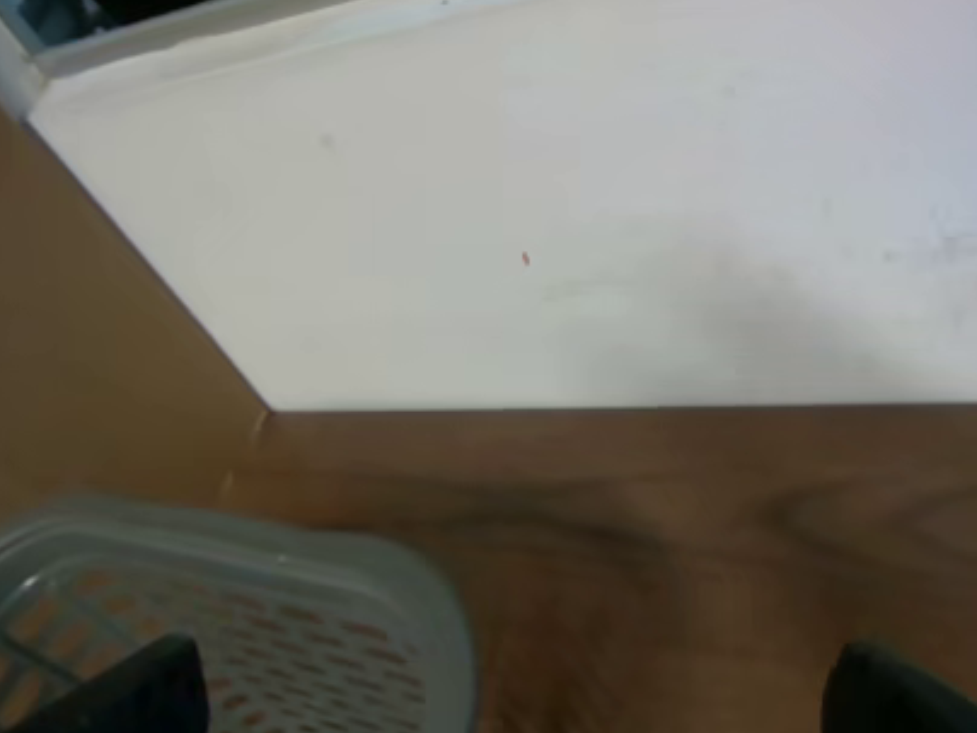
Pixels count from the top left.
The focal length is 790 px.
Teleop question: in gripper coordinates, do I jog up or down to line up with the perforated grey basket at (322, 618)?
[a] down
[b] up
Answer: a
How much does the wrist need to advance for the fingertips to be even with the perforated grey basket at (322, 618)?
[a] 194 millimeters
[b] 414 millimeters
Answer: a
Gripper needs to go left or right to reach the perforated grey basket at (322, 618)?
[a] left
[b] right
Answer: a
